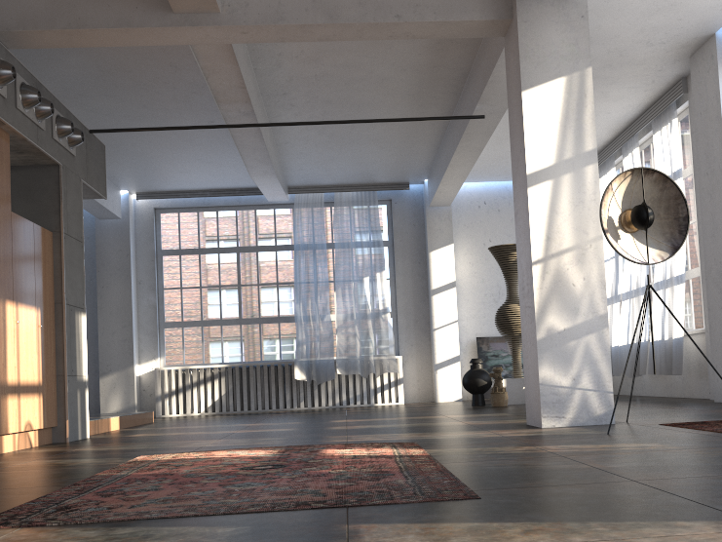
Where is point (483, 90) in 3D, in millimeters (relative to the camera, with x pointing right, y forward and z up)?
(1314, 9306, 1926)

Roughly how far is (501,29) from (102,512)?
5.60 metres

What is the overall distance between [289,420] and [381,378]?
4.71 meters

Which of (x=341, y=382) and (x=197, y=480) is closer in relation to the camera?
(x=197, y=480)

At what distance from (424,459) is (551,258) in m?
2.78

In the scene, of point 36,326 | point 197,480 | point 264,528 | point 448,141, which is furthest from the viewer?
point 448,141

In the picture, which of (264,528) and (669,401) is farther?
(669,401)

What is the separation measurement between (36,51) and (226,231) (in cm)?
688

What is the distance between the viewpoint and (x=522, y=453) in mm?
4590

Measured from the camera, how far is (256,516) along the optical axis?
9.48ft

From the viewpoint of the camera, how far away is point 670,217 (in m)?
6.44

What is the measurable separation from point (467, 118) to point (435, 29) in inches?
101

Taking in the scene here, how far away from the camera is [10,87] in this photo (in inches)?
295

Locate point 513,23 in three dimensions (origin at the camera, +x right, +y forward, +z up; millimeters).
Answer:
(1259, 7230, 2040)

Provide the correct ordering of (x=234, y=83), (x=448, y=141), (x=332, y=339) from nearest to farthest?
(x=234, y=83), (x=448, y=141), (x=332, y=339)

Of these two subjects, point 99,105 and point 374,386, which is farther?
point 374,386

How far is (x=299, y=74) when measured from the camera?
10.1 meters

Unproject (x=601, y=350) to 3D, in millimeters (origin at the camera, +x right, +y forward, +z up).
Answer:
(1905, 6723, -627)

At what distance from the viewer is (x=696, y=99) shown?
32.2ft

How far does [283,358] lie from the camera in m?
15.5

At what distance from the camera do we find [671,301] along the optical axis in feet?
36.1

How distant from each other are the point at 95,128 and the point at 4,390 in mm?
5461

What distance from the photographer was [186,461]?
506 cm
